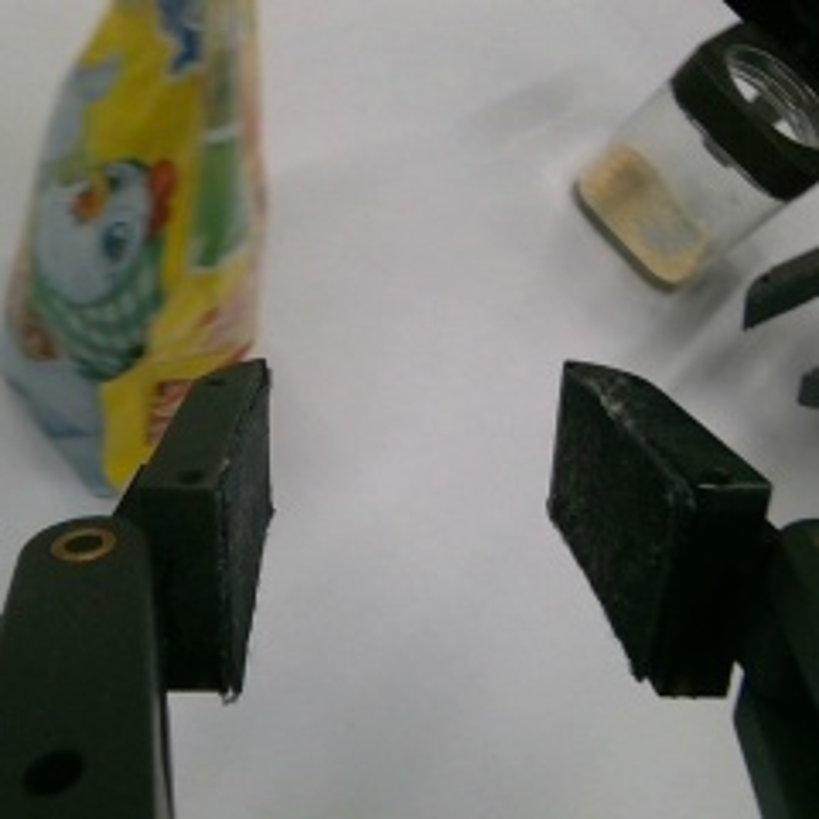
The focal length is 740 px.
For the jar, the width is 7 cm.
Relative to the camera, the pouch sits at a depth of 16 cm.
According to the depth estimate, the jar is 30 cm from the camera.
